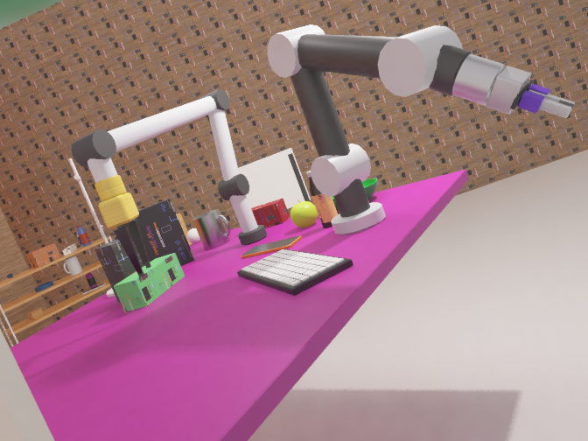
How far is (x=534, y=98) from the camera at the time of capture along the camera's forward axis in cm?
78.9

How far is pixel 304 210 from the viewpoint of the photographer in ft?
4.632

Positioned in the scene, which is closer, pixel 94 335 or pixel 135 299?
pixel 94 335

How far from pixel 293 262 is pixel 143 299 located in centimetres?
40.7

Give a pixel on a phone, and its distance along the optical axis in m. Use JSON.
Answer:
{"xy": [271, 247], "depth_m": 1.323}

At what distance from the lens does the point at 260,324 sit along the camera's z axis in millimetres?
831

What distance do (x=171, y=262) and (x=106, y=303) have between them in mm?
251

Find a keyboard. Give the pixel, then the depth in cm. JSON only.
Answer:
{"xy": [294, 270], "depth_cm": 99.9}

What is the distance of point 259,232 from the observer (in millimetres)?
1505

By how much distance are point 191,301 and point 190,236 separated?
775mm

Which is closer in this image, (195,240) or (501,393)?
(501,393)

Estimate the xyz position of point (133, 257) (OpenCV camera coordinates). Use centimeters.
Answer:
(-33.7, 7.8, 106.5)

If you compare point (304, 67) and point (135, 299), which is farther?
point (135, 299)

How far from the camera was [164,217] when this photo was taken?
1547 mm

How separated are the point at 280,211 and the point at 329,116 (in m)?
0.540

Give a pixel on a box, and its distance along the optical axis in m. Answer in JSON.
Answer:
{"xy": [271, 213], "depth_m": 1.648}

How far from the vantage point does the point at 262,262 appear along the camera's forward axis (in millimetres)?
1155

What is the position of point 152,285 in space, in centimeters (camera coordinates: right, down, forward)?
(-35.3, 16.3, 126.7)

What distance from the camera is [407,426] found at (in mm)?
1591

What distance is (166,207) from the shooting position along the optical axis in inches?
60.88
